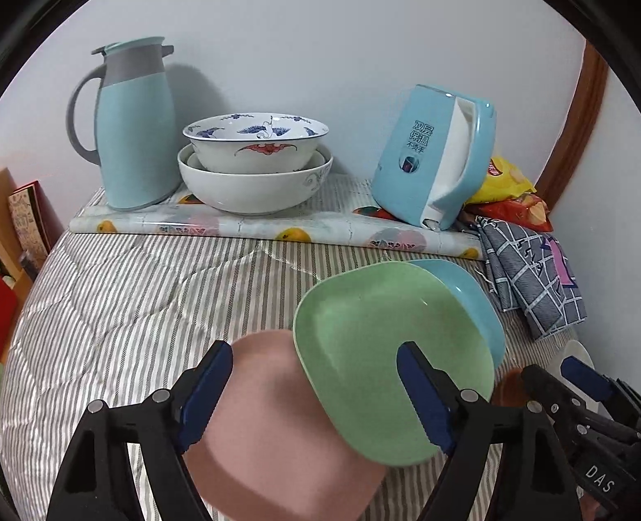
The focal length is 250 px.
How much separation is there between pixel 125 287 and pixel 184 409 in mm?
219

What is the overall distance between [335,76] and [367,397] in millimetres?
416

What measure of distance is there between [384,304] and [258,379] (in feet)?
0.375

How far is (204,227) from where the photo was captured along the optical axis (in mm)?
259

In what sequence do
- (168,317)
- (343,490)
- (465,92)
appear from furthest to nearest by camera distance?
(465,92) > (168,317) > (343,490)

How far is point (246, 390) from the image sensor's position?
0.535ft

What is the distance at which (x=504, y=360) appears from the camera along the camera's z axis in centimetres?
22.4

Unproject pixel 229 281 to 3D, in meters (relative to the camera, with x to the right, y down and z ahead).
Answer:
(-0.090, 0.020, 0.239)

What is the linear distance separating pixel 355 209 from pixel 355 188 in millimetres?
64

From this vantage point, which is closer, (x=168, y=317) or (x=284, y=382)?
(x=284, y=382)

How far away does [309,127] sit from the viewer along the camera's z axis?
1.062 ft

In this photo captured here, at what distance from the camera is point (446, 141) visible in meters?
0.259

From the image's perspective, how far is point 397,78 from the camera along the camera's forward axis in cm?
32.1

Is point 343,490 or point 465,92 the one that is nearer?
point 343,490

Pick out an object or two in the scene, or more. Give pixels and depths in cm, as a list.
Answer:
- green square plate [384,361]: 16.9 cm
- blue square plate [478,304]: 24.9 cm
- rolled mat [274,230]: 27.2 cm
- pink plate [274,436]: 14.6 cm
- blue thermos jug [129,127]: 21.0 cm
- blue kettle [433,157]: 27.7 cm

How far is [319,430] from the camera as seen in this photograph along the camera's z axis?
5.99 inches

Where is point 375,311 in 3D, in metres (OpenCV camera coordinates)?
(0.043, 0.040, 0.191)

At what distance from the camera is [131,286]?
0.685 feet
